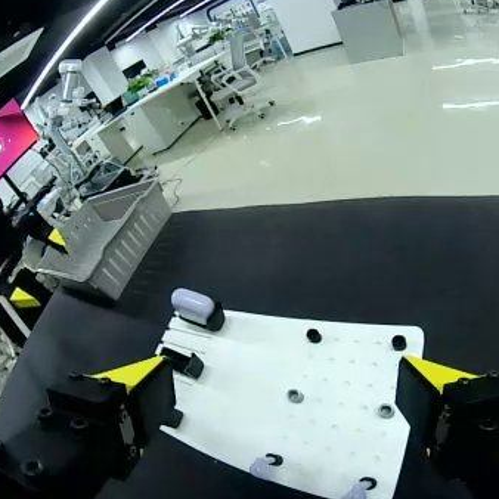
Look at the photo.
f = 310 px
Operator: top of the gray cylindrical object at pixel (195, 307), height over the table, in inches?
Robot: Around 2 inches.
